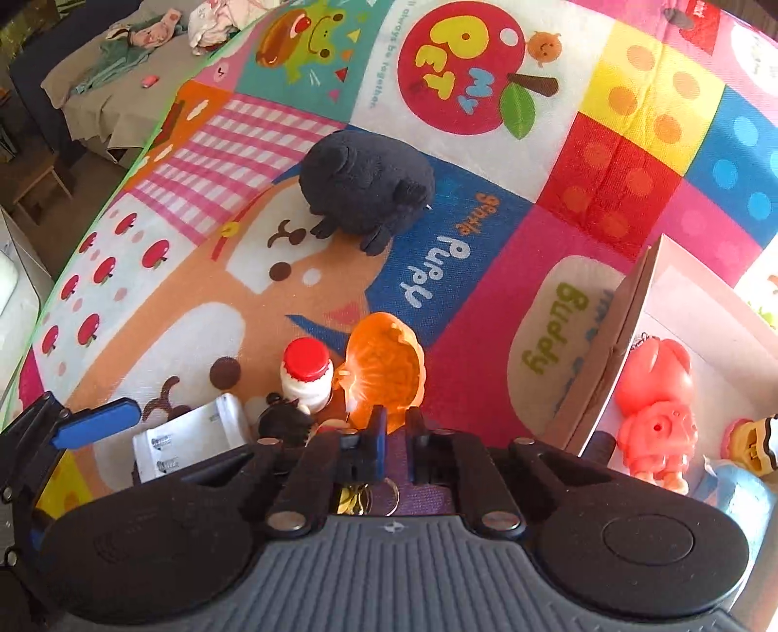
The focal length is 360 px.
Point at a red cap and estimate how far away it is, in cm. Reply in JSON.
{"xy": [306, 359], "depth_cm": 16.0}
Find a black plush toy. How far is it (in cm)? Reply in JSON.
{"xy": [371, 185], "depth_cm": 20.5}
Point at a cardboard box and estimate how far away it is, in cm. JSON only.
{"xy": [671, 297], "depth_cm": 19.1}
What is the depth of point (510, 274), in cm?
23.6
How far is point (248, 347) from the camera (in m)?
0.22
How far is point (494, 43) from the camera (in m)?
0.22
